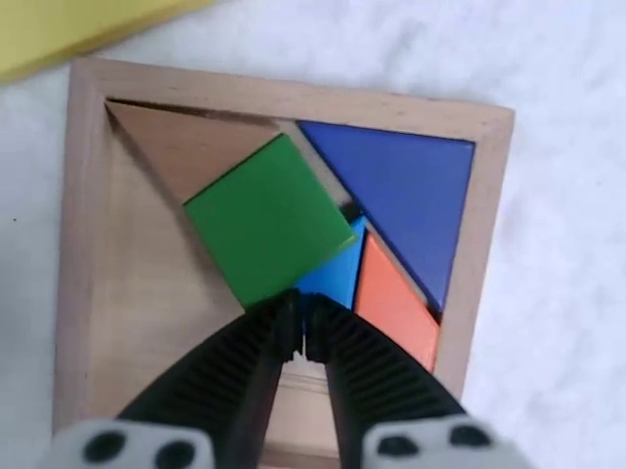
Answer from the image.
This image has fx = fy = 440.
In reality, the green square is 3.5 cm wide.
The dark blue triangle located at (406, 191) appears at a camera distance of 11.7 cm.
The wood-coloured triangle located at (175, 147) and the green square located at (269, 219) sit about 3.1 cm from each other.
